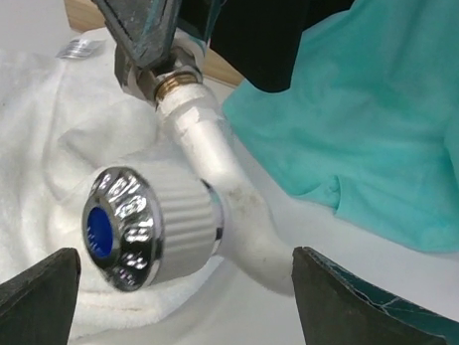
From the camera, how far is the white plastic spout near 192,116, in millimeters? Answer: 171mm
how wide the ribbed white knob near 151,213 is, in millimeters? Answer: 45mm
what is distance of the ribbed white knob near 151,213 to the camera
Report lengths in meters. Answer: 0.121m
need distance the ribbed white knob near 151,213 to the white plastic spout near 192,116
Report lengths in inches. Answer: 2.5in
